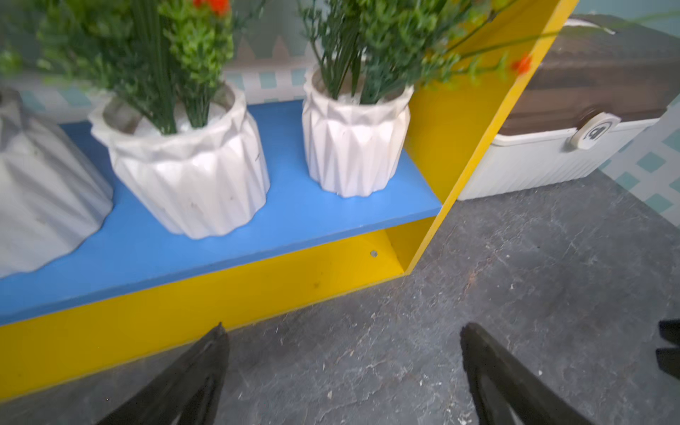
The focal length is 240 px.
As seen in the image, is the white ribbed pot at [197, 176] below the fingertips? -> No
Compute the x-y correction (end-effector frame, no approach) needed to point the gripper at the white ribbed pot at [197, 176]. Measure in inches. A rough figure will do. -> Left by 3 inches and up by 2 inches
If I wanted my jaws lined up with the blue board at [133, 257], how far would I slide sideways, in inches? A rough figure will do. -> Left by 6 inches
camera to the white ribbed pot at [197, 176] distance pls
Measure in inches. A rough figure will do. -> About 6 inches
